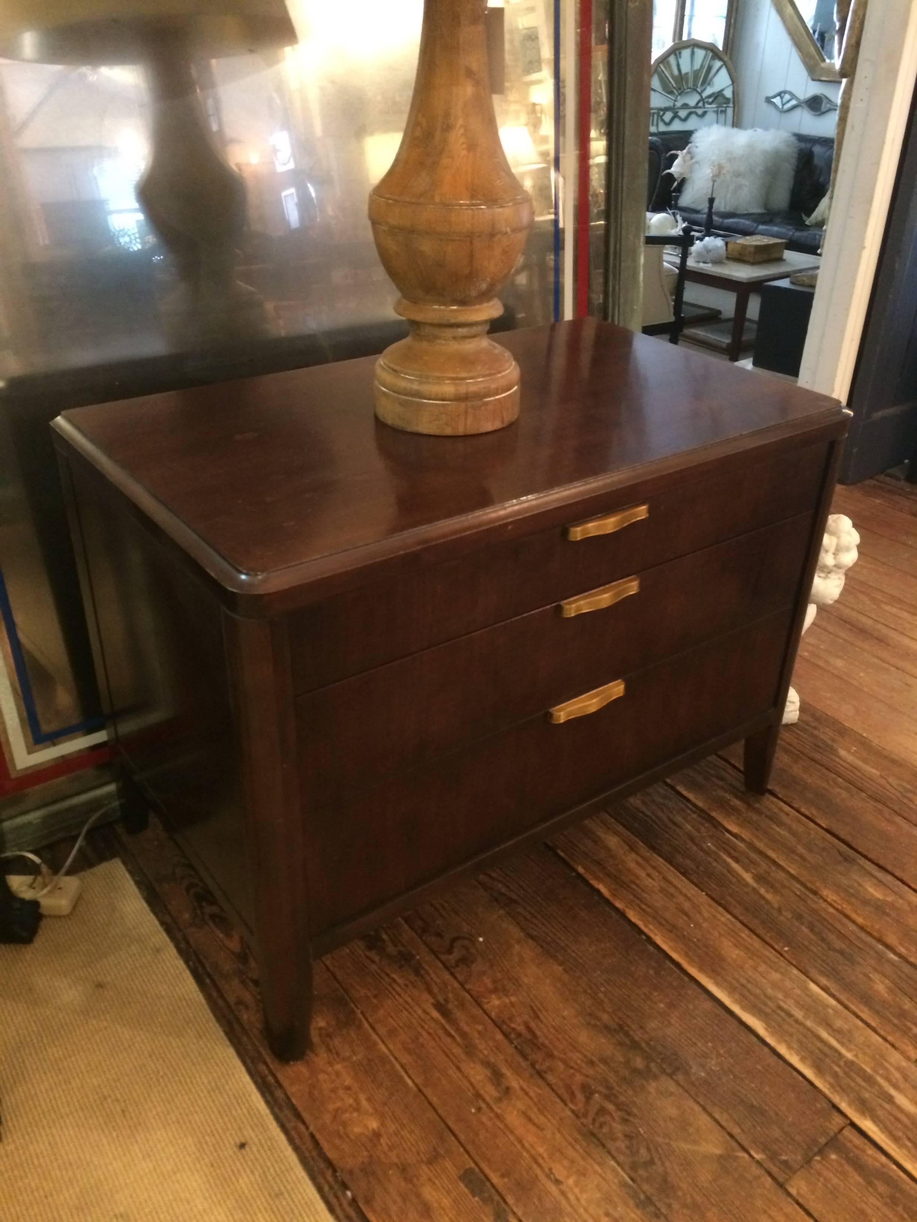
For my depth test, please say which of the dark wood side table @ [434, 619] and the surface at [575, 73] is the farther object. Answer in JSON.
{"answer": "surface at [575, 73]"}
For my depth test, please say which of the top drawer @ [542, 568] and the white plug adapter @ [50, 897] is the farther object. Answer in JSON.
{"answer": "white plug adapter"}
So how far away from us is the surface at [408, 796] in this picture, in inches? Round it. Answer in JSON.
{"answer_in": 66}
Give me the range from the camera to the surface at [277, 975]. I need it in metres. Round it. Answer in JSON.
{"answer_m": 1.68}
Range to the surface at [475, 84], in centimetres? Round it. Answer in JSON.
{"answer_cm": 159}
